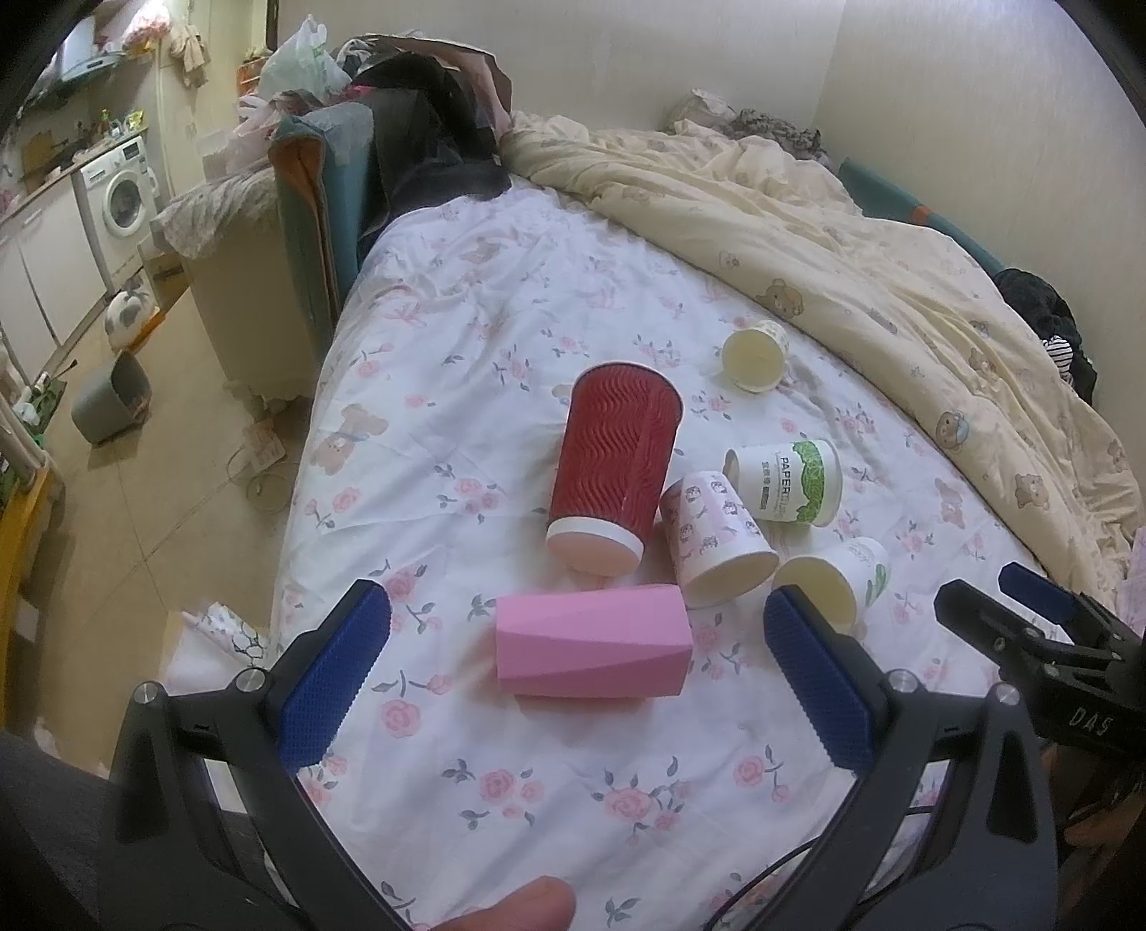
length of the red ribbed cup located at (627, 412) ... 14.3 centimeters
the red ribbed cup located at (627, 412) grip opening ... 6.7 centimeters
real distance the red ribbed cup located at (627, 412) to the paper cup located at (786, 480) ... 12.8 centimeters
